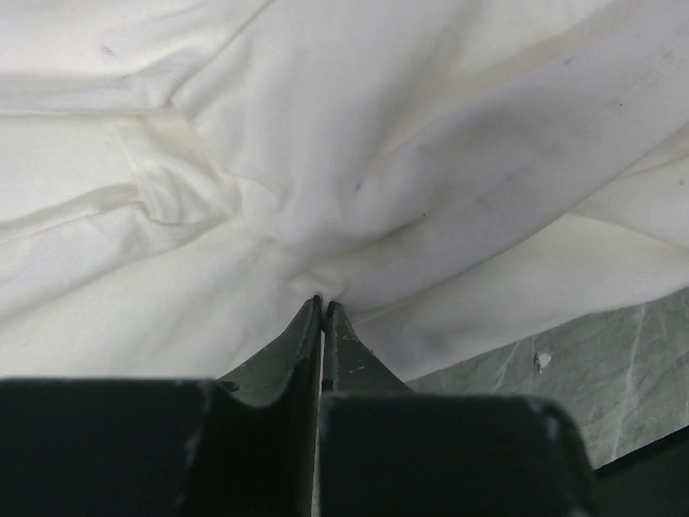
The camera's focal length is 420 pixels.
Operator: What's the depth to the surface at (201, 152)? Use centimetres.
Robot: 13.6
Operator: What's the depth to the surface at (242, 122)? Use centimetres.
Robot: 13.2
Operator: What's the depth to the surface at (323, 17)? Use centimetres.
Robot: 12.7
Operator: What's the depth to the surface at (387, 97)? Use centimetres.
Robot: 13.6
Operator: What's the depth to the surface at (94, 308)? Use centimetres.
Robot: 14.8
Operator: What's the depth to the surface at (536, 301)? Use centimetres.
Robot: 16.7
